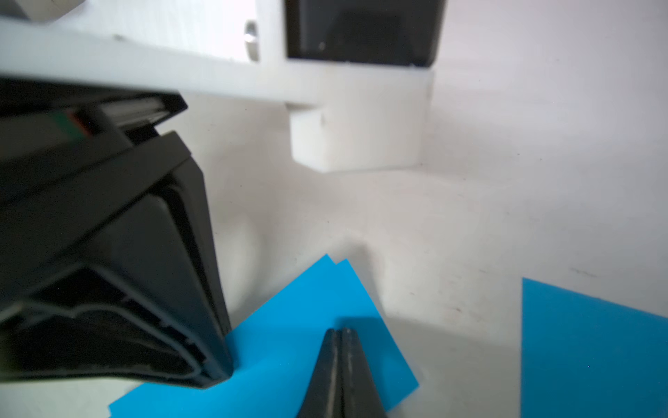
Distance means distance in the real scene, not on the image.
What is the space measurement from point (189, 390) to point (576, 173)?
0.673 feet

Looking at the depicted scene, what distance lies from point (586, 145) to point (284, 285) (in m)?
0.171

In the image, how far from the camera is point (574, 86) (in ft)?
0.468

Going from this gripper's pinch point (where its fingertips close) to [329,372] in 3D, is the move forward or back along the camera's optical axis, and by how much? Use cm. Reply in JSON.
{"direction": "back", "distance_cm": 2.4}

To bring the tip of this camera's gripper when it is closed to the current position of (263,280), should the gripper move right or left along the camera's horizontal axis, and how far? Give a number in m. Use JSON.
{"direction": "left", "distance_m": 0.037}

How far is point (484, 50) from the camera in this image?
0.171 metres

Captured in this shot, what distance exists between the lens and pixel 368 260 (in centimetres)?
11.5

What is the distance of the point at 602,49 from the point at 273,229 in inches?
9.38

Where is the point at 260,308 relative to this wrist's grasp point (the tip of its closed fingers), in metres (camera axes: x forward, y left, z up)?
(0.017, 0.037, 0.006)

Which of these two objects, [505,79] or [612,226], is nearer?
[612,226]

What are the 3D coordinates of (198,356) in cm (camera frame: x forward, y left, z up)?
(8.4, 5.0, -5.0)

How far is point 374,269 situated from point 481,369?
5.3cm

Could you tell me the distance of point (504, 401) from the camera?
0.277 ft

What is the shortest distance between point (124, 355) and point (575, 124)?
0.750ft

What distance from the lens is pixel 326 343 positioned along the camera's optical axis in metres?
0.084

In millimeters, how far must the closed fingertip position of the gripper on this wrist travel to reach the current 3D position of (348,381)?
31

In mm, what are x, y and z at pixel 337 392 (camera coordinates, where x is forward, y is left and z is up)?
(65, 0, -48)

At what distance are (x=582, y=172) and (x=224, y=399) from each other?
194 millimetres

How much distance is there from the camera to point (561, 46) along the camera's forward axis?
162 millimetres

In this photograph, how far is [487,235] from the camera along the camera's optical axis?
0.361ft

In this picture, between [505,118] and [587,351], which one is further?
[505,118]

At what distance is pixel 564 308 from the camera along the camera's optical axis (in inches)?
3.67

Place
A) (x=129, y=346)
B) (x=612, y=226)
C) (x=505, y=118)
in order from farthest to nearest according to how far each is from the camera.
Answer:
(x=505, y=118) → (x=612, y=226) → (x=129, y=346)

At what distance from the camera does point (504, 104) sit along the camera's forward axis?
0.145m

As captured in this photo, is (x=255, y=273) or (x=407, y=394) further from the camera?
(x=255, y=273)

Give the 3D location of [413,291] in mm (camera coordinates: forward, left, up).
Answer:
(105, -35, -35)

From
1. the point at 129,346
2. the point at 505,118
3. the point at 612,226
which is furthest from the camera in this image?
the point at 505,118
